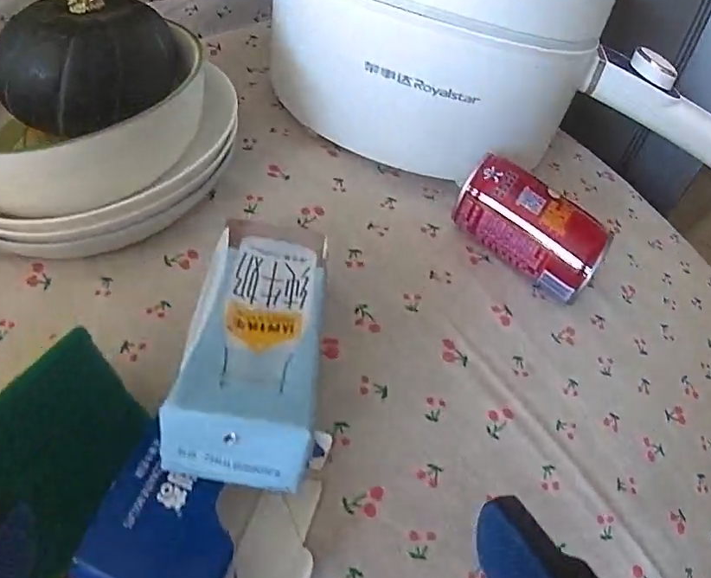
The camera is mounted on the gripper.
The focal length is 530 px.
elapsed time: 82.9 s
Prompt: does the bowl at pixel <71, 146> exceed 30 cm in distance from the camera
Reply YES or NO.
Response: NO

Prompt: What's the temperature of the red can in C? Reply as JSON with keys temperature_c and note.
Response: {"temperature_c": null, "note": "can't tell temperature from a photo"}

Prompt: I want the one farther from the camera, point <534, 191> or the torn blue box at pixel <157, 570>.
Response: Point <534, 191>

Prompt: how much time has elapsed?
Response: 82.9 s have elapsed.

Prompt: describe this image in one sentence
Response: A table with a cherry-print cloth holds a white Royalstar appliance, a red can lying on its side, a light blue carton, a dark blue box, a green flat item, and a dark green pumpkin in a bowl on stacked dishes.

